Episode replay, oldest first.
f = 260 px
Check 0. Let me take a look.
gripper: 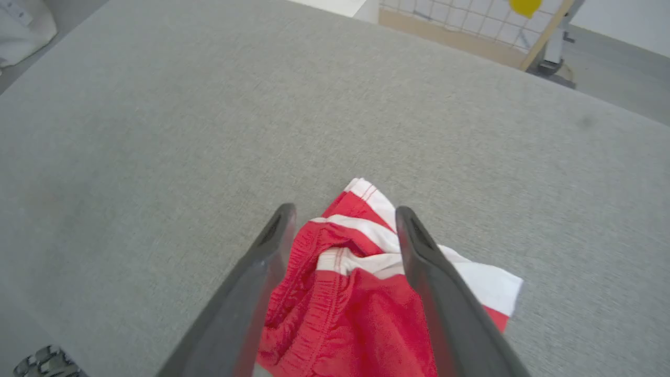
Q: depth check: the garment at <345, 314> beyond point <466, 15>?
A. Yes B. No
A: B.
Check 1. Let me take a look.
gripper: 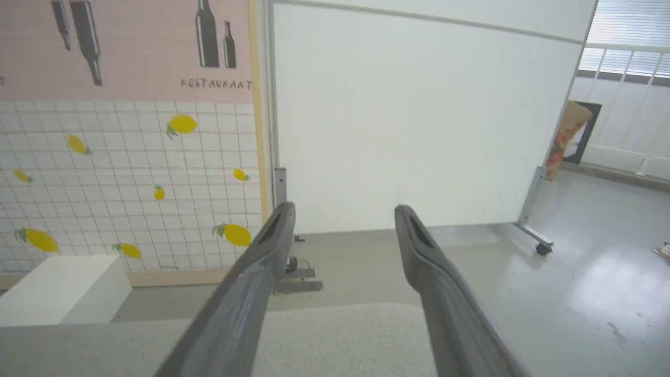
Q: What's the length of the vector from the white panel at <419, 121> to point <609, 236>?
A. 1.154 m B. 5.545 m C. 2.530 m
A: A.
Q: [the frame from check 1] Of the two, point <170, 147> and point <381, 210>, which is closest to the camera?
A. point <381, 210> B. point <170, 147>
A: B.
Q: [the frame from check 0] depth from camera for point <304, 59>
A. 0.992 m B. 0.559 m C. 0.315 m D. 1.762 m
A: C.
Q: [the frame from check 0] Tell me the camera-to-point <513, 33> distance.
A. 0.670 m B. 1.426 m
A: A.
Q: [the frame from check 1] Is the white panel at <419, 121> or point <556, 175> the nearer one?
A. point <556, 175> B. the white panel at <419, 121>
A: B.
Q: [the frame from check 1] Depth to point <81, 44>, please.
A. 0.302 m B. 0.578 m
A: B.
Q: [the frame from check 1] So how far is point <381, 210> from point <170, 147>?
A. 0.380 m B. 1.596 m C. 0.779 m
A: C.
